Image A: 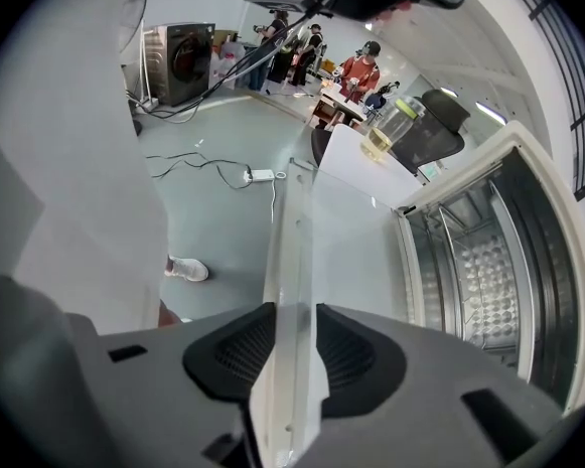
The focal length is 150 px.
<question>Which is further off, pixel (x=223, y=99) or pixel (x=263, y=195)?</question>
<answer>pixel (x=223, y=99)</answer>
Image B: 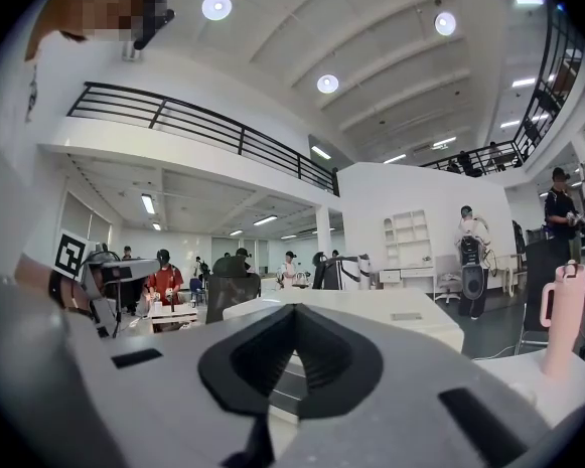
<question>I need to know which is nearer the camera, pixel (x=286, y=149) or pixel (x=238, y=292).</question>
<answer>pixel (x=238, y=292)</answer>
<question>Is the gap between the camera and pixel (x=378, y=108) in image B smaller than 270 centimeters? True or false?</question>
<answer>false</answer>
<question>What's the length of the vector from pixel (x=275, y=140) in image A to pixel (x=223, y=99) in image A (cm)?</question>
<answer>93.3 centimeters</answer>
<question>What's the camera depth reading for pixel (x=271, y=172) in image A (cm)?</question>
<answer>112.3 centimeters</answer>
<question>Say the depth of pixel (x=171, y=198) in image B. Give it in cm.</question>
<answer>306.5 centimeters</answer>
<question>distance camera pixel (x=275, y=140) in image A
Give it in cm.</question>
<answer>132.5 centimeters</answer>
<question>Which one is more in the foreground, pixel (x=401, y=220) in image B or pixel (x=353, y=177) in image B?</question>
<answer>pixel (x=401, y=220) in image B</answer>
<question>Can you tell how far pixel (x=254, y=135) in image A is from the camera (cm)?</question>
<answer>124.9 centimeters</answer>
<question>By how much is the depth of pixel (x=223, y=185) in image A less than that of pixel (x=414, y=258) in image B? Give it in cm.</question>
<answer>176.9 centimeters</answer>
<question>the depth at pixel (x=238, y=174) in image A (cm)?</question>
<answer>101.9 centimeters</answer>
